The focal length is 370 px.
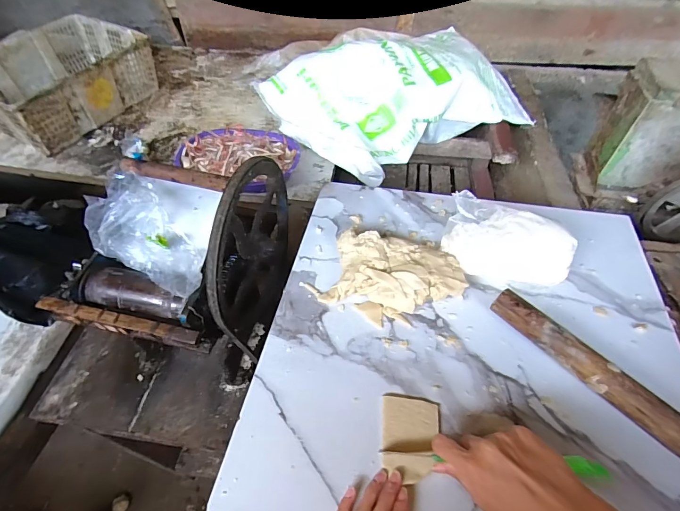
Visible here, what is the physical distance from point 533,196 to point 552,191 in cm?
6.9

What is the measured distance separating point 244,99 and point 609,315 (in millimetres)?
1146

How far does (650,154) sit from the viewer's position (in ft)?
2.648

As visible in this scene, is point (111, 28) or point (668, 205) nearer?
point (668, 205)

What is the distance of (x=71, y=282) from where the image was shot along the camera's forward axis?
1.651 ft

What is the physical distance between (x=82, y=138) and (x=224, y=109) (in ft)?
1.347

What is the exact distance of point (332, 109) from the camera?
3.278ft

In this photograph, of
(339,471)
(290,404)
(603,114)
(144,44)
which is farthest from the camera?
(144,44)

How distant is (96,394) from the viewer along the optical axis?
655 mm

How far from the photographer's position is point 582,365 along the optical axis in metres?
0.407

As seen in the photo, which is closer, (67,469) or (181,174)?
(181,174)

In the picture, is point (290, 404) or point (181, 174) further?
point (181, 174)

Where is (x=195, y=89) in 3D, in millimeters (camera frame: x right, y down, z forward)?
(-486, -560, 1262)

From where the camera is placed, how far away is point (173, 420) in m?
0.624

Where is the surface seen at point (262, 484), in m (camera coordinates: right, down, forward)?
(-0.077, 0.227, 0.372)

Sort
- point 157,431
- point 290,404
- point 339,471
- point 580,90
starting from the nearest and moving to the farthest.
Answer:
point 339,471 → point 290,404 → point 157,431 → point 580,90

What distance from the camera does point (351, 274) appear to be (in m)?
0.496

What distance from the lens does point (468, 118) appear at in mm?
998

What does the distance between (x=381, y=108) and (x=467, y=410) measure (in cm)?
81.6

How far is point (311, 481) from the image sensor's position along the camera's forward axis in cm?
37.2

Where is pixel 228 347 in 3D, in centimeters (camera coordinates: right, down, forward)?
(-18.4, 15.1, 61.4)

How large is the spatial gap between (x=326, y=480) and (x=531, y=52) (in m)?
1.625

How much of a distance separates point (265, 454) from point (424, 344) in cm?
21.8
